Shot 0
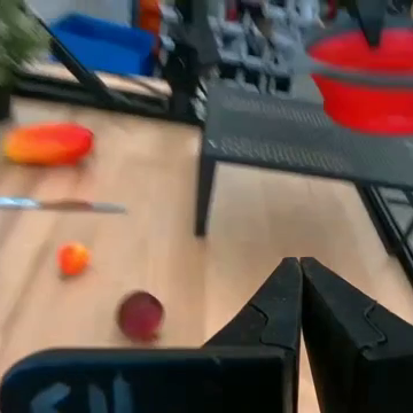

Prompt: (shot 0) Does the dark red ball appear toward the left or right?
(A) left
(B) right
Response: A

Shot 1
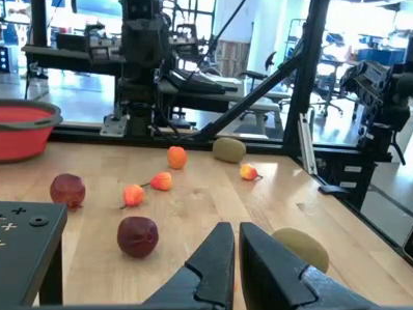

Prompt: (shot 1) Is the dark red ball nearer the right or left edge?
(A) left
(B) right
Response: A

